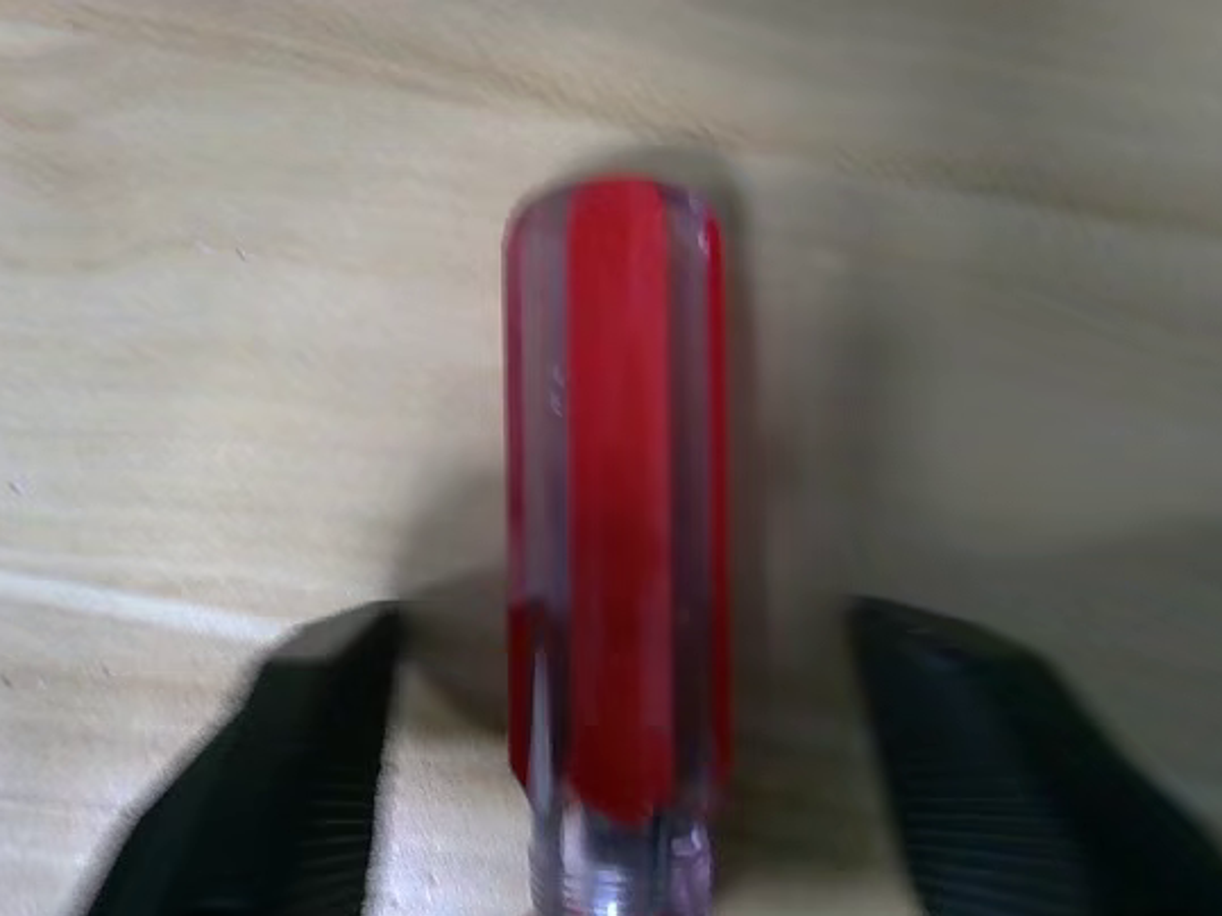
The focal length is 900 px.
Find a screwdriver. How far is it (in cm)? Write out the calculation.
Pixel: (613, 259)
Endpoints: (510, 633), (727, 631)
Span in pixels = √((727 - 510)² + (633 - 631)²) = 217 px
True span ≈ 2.2 cm
Distance from the camera = focal length × true span / span in pixels = 900 × 2.2 / 217 = 9.1 cm
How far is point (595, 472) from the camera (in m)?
0.086
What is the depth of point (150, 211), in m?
0.107
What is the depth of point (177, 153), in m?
0.107
